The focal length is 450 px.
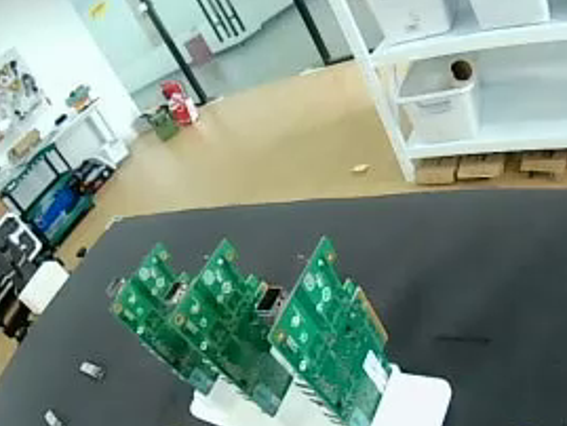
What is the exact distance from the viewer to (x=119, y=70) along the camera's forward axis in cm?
473.6

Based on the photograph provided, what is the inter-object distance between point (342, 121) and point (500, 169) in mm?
1212

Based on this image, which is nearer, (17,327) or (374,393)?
(374,393)

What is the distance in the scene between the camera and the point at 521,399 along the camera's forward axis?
0.24 metres

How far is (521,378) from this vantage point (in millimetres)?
252

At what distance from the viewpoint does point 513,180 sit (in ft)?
4.90

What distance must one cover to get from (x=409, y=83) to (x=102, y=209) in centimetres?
286.1

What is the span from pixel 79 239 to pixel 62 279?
110.9cm

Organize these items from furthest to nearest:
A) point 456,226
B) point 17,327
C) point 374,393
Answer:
1. point 17,327
2. point 456,226
3. point 374,393

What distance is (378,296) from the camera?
0.38 metres

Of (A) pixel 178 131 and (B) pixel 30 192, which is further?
(A) pixel 178 131

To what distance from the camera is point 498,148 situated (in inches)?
58.08

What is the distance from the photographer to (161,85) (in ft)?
14.48

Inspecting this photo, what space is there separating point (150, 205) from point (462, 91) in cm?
226.6

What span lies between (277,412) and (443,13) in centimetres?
141.9

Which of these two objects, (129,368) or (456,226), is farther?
(129,368)

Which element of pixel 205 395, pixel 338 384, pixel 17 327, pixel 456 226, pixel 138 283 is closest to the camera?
pixel 338 384

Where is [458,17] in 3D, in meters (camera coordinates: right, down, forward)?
(0.584, -0.724, 1.403)

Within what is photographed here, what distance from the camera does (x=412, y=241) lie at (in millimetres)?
413

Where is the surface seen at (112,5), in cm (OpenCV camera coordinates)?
(-188.4, -224.9, 415.8)

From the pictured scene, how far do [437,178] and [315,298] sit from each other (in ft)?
5.21

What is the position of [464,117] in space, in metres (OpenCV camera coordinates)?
(0.634, -0.364, 1.488)

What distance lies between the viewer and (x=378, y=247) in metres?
0.43
